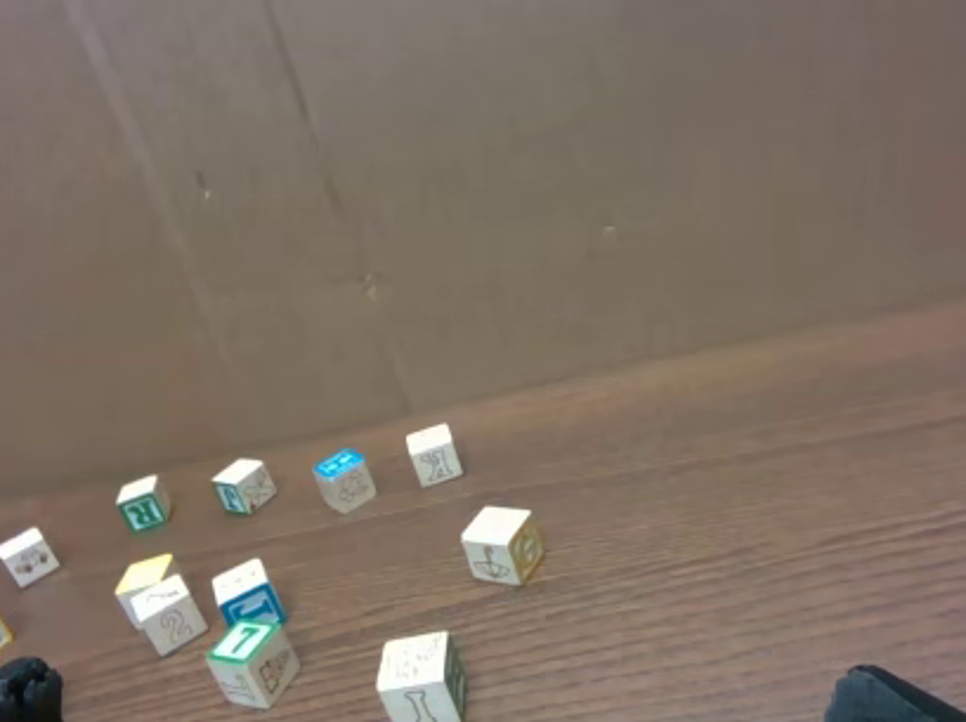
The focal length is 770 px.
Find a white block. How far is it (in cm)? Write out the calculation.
Location: (419, 680)
Endpoints: (379, 690), (463, 676)
Apparent size = √((463 - 379)² + (690 - 676)²) = 85 px
Real size ≈ 3.9 cm
Depth = focal length · real size / apparent size = 770 · 3.9 / 85 = 35.3 cm
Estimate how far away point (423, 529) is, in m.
0.490
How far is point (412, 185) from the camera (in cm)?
58.1
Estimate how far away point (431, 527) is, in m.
0.491
